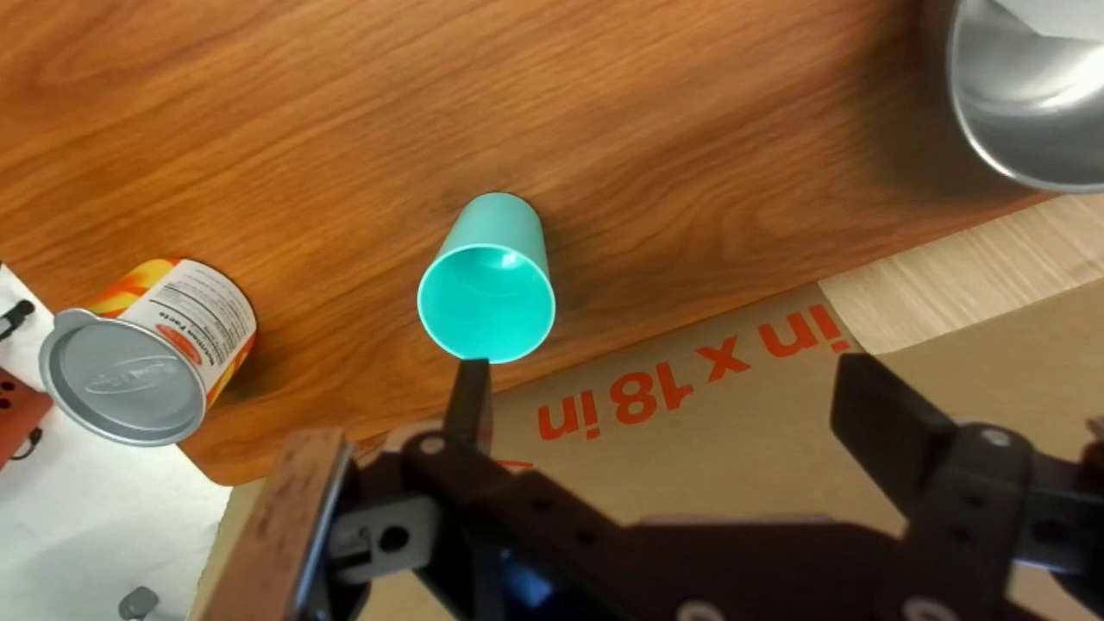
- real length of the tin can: 3.3 inches
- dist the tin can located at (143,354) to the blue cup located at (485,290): 5.5 inches
